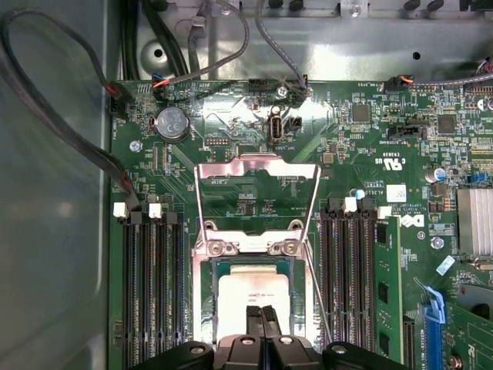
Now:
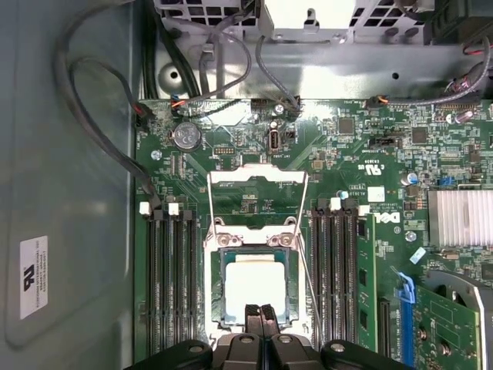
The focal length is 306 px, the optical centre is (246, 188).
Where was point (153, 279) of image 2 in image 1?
[131, 294]
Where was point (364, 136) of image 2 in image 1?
[382, 124]
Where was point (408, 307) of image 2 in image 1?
[436, 328]
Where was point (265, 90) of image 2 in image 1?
[265, 70]
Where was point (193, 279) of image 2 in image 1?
[179, 294]
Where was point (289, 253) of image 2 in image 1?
[294, 264]
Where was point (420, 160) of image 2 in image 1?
[448, 153]
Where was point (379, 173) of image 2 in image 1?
[399, 168]
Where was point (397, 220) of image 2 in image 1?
[421, 224]
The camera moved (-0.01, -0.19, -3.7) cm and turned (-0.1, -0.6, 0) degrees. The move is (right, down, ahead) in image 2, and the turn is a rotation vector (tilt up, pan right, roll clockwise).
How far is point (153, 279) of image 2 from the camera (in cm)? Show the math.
Same point in image 1: (131, 294)
Lens distortion: small
Corrected for the turn = (131, 294) rotated by (0.1, 0.6, 0) degrees = (135, 293)
Disparity in x = 135 - 153 = -18 px
Pixels from centre = 135 - 246 = -111 px
Depth = (focal length · move right - pixels from centre · move ahead) / disparity = (306 · (-0.01) - (-111) · (-3.7)) / (-18) = (-3.06 - 410.7) / (-18) = -413.76 / (-18) = 23.0 cm
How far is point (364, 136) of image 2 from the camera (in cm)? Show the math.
Same point in image 1: (382, 124)
Lens distortion: small
Corrected for the turn = (382, 124) rotated by (0.1, 0.6, 0) degrees = (386, 123)
Disparity in x = 386 - 364 = 22 px
Pixels from centre = 386 - 246 = 140 px
Depth = (focal length · move right - pixels from centre · move ahead) / disparity = (306 · (-0.01) - 140 · (-3.7)) / 22 = (-3.06 - (-518)) / 22 = 514.94 / 22 = 23.4 cm
